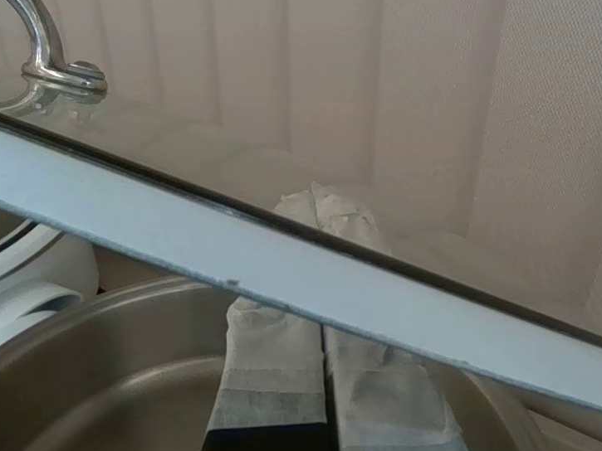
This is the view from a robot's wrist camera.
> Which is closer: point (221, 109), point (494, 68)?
point (494, 68)
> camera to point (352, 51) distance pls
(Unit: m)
approx. 0.374 m
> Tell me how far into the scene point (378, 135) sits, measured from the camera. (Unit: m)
approx. 0.388 m
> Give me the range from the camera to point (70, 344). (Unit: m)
approx. 0.345 m
